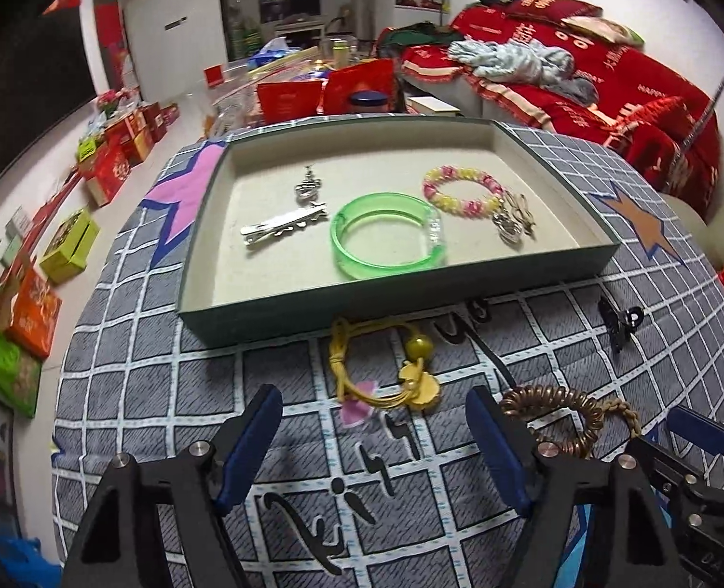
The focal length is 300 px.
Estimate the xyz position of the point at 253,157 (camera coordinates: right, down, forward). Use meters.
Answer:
(-0.108, -0.137, 0.260)

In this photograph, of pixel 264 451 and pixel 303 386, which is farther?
pixel 303 386

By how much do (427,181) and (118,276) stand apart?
0.273 m

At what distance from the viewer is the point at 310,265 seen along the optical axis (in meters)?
0.185

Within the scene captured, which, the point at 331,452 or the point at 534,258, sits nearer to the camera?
the point at 331,452

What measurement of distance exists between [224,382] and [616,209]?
0.412 m

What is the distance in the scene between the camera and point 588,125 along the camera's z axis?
0.724m

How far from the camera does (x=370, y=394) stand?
13.7 cm

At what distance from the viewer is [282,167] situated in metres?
0.266

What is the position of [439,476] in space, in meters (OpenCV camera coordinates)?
(0.034, 0.081, 0.111)

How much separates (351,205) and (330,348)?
0.103 meters

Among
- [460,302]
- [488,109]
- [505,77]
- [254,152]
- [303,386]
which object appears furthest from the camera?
[488,109]

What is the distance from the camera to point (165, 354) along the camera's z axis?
0.491 feet

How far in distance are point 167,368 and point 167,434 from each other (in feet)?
0.133

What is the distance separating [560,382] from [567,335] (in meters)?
0.034

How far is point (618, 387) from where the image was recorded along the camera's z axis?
0.417 ft

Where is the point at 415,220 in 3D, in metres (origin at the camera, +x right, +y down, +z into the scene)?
(0.038, -0.052, 0.205)

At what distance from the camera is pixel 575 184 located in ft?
0.874

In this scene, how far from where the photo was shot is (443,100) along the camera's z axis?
5.181ft

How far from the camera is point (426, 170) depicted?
0.833 ft

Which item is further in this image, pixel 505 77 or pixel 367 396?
pixel 505 77

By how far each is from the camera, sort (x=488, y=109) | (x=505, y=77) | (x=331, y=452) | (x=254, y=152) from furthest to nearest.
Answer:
(x=488, y=109) > (x=505, y=77) > (x=254, y=152) > (x=331, y=452)

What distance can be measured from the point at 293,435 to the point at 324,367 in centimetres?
3.8
